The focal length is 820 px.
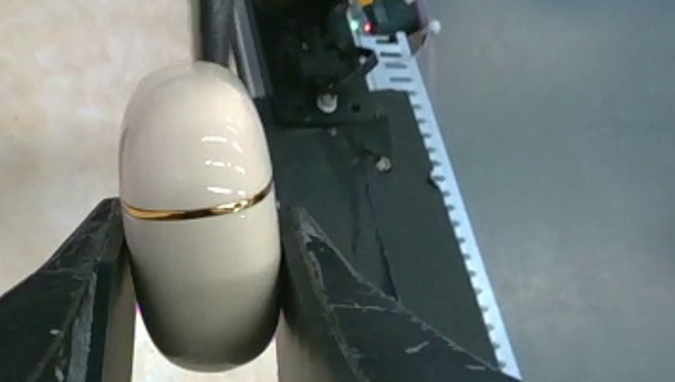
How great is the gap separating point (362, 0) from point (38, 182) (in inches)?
11.01

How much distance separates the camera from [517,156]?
58.3 cm

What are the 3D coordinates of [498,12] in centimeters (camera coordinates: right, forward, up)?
(12.1, 64.6, 13.8)

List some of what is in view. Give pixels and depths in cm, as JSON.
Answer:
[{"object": "closed cream charging case", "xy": [201, 218], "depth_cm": 10.8}]

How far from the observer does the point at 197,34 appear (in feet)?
0.515

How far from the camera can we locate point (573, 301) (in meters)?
0.542

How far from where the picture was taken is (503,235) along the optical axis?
1.787ft

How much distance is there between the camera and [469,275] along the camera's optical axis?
1.707ft

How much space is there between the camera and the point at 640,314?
559 millimetres

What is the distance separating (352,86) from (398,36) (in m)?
0.075

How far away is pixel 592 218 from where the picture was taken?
0.583 m

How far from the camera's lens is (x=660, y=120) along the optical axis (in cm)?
65.8

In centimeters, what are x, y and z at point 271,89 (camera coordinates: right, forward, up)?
(-4.3, 51.7, 6.4)

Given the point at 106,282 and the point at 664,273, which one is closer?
the point at 106,282

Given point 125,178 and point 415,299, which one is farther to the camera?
point 415,299

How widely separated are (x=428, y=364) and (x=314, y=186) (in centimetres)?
42.2

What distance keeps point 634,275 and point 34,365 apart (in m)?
0.543

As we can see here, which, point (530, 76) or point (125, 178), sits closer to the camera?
point (125, 178)
